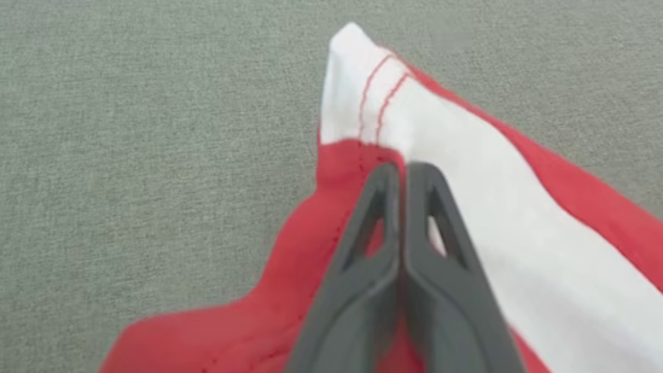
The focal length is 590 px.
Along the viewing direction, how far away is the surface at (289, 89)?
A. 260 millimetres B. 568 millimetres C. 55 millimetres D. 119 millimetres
A
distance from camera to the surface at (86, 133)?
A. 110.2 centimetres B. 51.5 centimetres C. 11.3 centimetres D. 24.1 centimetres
D
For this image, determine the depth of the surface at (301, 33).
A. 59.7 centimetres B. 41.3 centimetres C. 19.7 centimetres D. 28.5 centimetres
D
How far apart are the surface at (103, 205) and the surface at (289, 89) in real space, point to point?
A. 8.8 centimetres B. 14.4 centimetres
A
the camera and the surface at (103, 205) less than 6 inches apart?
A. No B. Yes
A
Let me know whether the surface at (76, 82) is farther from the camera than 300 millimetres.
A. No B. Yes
A
